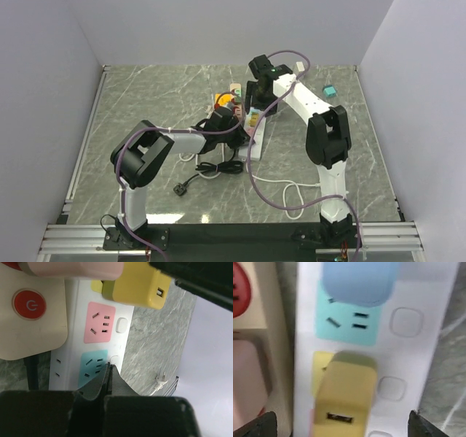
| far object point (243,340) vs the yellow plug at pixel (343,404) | Point (243,340) |
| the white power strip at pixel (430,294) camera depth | 16.0 centimeters |
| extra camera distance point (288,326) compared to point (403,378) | 3.1 centimeters |
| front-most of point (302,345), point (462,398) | Point (302,345) |
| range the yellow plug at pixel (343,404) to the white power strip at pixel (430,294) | 7.0 centimeters |
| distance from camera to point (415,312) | 16.5 centimeters |
